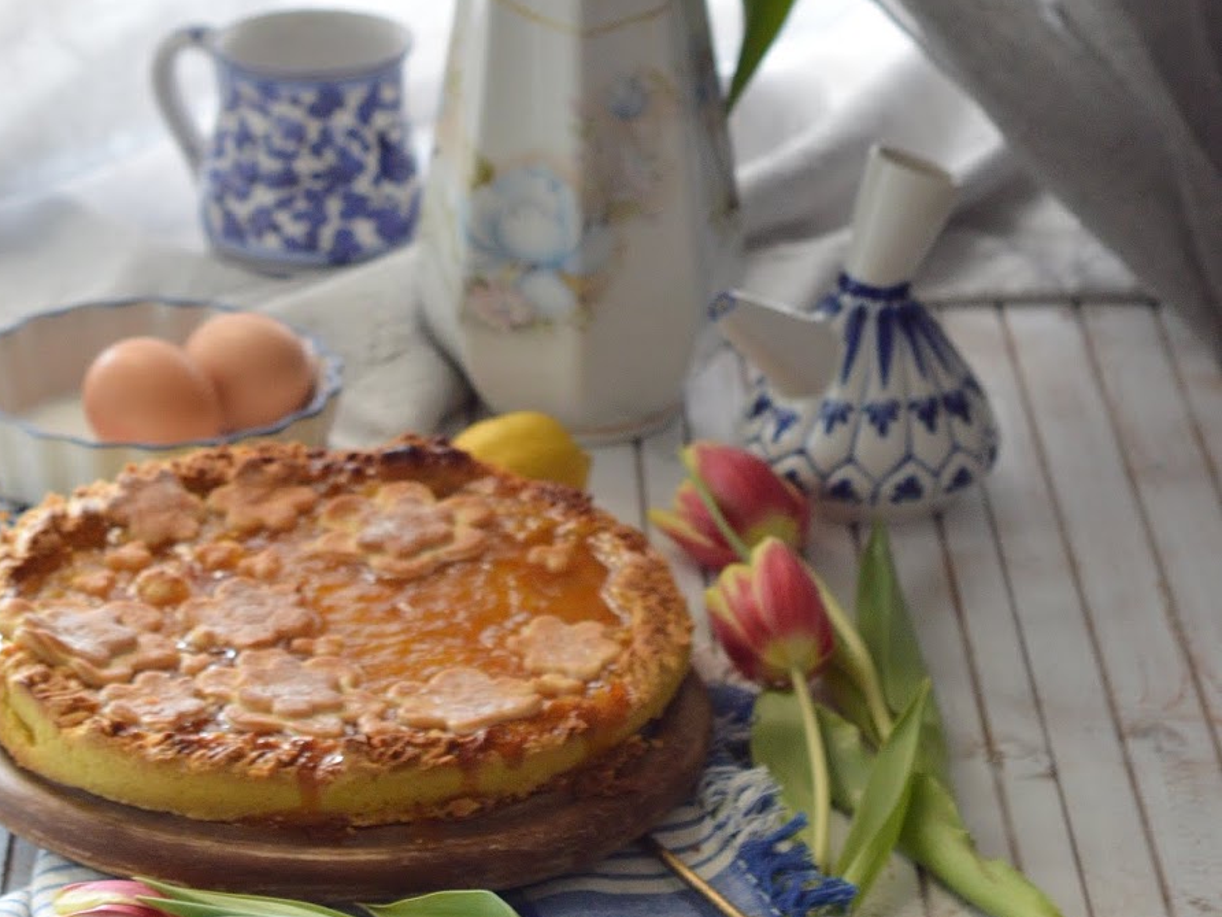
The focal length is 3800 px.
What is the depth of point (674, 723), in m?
1.35
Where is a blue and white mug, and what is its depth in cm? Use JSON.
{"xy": [297, 136], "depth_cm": 172.6}
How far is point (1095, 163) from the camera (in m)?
1.71
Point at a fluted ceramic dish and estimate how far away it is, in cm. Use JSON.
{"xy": [52, 381], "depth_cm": 159.2}
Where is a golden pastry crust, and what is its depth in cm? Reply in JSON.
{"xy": [322, 631], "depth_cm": 134.4}
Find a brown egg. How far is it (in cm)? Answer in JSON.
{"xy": [148, 395], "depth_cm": 150.1}
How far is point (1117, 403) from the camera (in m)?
1.65
